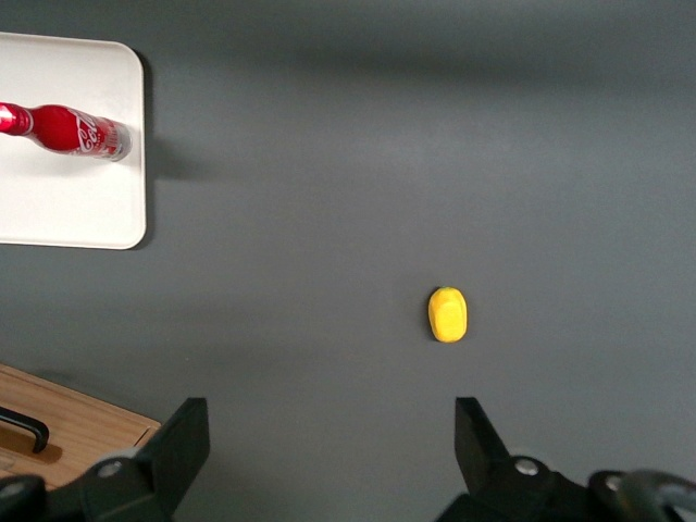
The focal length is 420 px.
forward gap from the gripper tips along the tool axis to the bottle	298 mm
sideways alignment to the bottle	290 mm left
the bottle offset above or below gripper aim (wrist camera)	152 mm up
